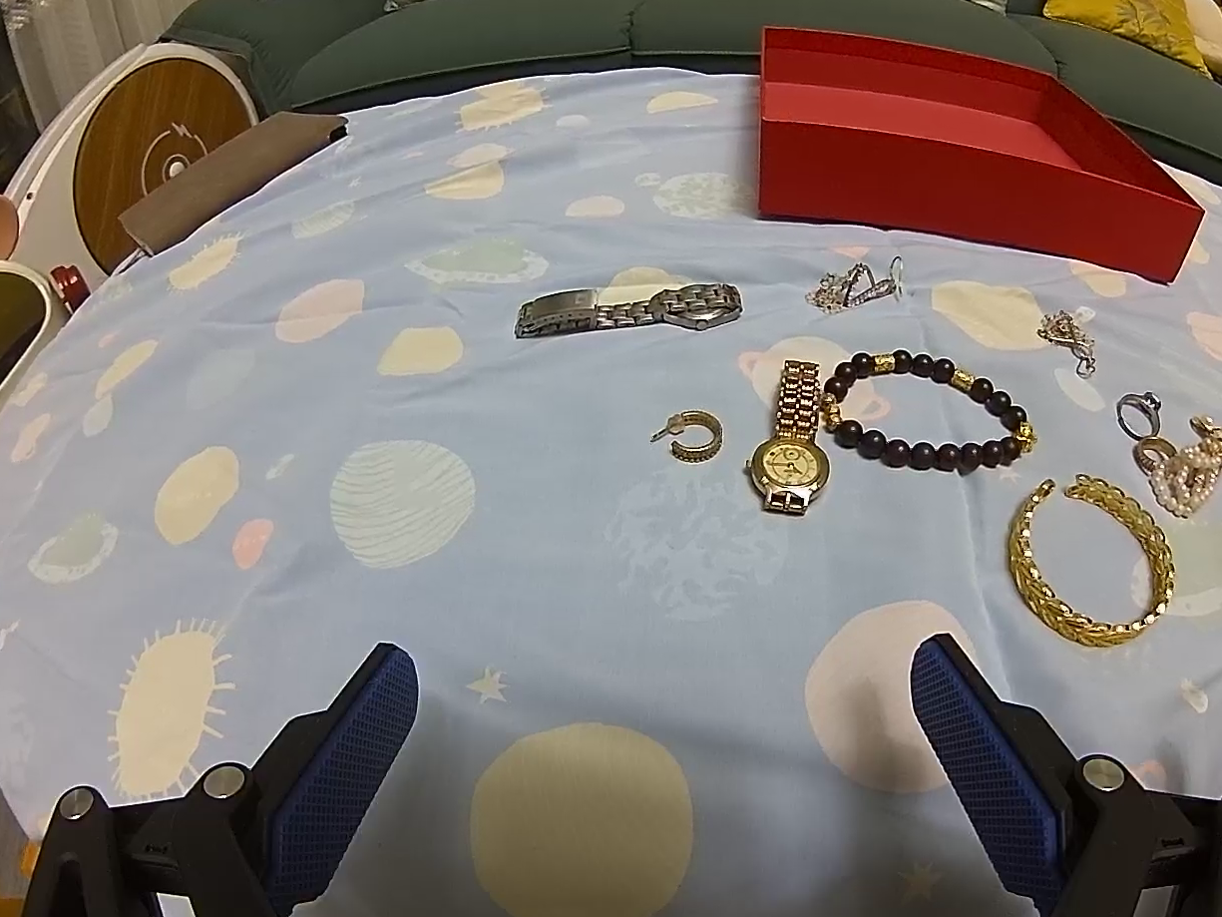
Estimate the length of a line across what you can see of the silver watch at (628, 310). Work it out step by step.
Actual size ≈ 8.5 cm
Edge pixels: (517, 316), (741, 305)
Apparent size = sqrt((741 - 517)^2 + (316 - 305)^2) = 224 px
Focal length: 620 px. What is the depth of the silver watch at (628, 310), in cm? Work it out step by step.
Distance from the camera = focal length * actual size / apparent size = 620 * 8.5 / 224 = 23.5 cm
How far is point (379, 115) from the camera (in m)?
0.451
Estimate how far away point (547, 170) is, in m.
0.320
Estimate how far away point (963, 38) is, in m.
0.723
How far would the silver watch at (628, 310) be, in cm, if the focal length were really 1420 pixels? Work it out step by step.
Distance from the camera = focal length * actual size / apparent size = 1420 * 8.5 / 224 = 53.9 cm
